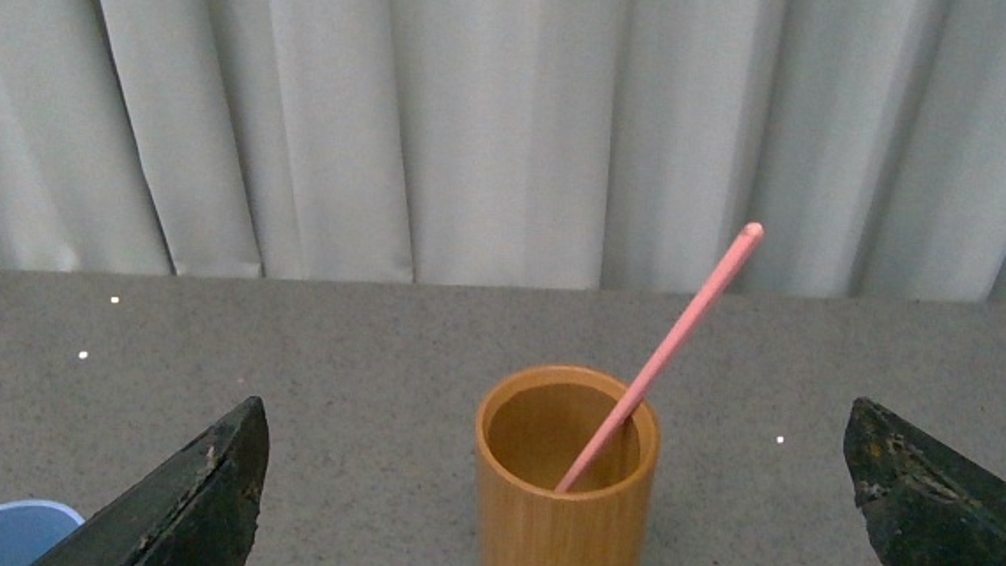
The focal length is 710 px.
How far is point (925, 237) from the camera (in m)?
0.631
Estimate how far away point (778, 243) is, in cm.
63.5
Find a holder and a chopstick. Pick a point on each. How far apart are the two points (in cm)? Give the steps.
Holder: at (568, 531), depth: about 28.4 cm
Chopstick: at (672, 347), depth: about 30.2 cm
Offset across the image: about 8.6 cm
Depth offset = 30.2 - 28.4 = 1.8 cm
Total distance = sqrt(offset across the image^2 + depth offset^2) = sqrt(8.6^2 + 1.8^2) = 8.8 cm
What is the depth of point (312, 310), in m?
0.597
